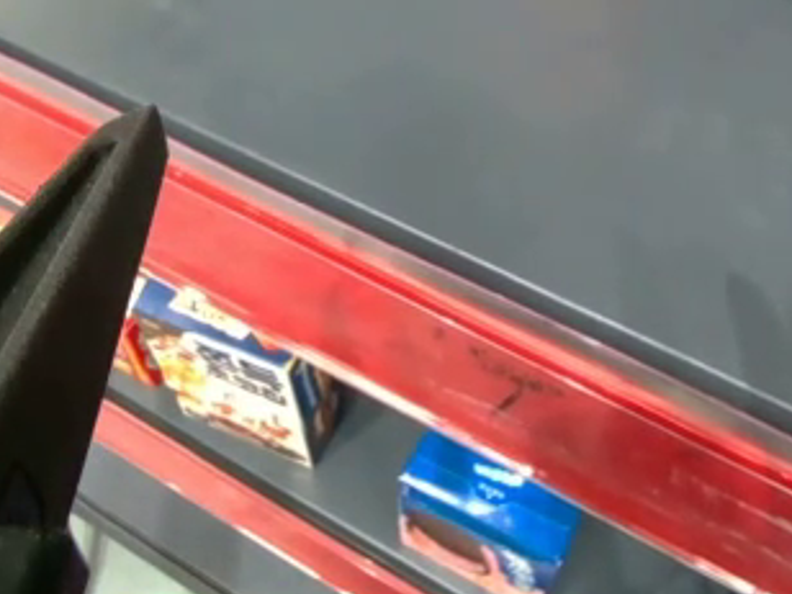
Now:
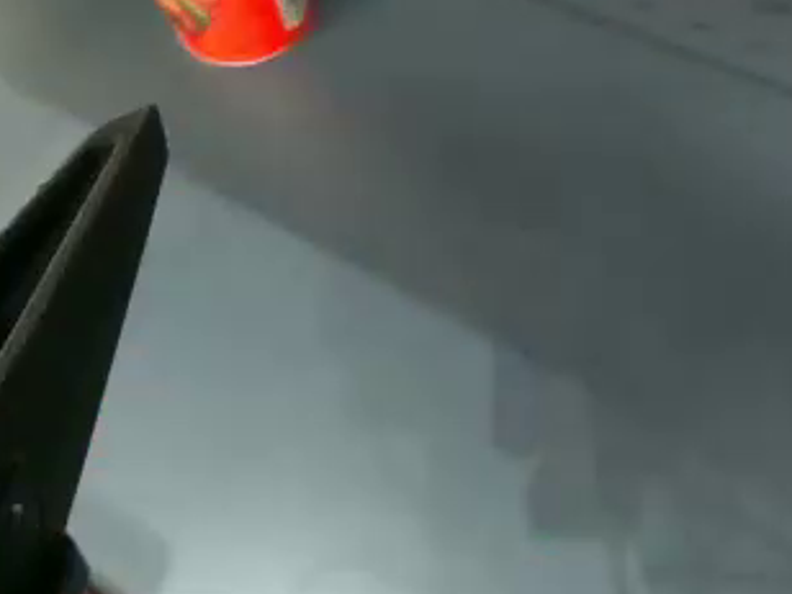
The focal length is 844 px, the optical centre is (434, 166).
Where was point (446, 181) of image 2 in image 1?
out of view
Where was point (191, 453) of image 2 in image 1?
[589, 156]
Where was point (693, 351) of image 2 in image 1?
out of view
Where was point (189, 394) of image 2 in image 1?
[562, 96]
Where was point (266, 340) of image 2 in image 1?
[638, 43]
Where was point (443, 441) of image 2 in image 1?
out of view
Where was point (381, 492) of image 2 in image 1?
out of view
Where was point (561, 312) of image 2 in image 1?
out of view
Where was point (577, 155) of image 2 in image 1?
out of view
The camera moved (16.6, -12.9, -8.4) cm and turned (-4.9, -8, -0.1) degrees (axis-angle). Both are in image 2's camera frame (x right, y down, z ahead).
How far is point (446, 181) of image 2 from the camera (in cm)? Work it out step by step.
Same point in image 1: out of view, so can't triangulate
Depth by eye ≈ 36.0 cm
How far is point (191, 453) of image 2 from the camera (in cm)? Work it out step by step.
Same point in image 1: (589, 156)
Lens distortion: small
Corrected for the turn = (589, 156) rotated by (4.9, 8, 0.1) degrees = (716, 82)
Shift in x = 716 − 191 = 525 px
Pixels from centre = 716 − 434 = 282 px
Depth = (focal length × move right − pixels from centre × move ahead) ÷ shift = (844 × 16.6 − 282 × (-8.4)) ÷ 525 = (14010.4 − (-2368.8)) ÷ 525 = 16379.2 ÷ 525 = 31.2 cm
